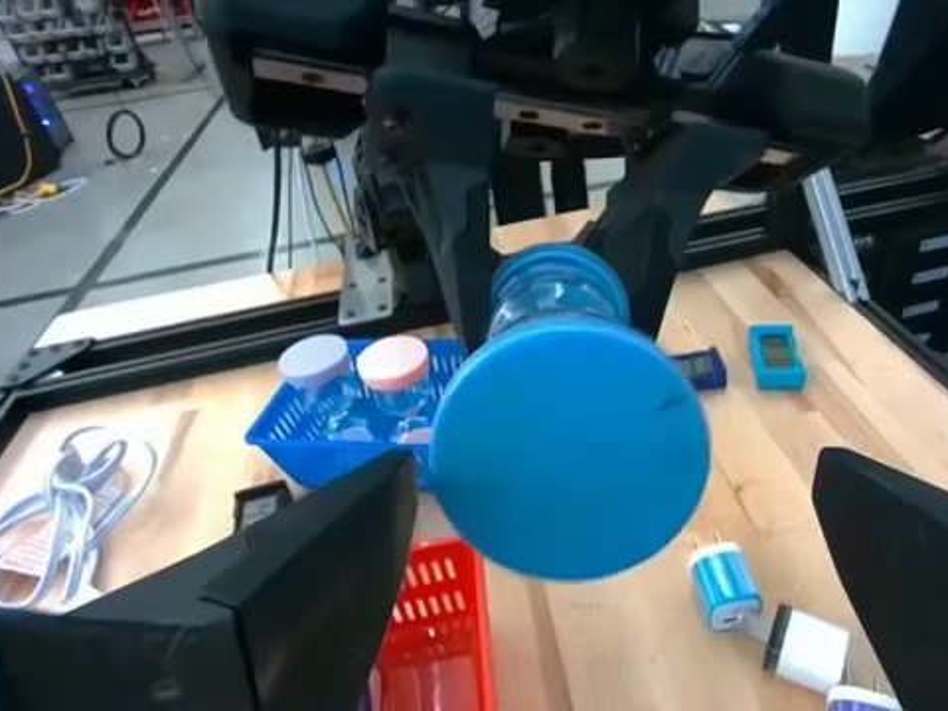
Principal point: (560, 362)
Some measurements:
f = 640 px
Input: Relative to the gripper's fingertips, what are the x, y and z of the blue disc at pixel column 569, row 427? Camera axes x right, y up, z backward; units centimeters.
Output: (-0.9, 0.9, 1.1)
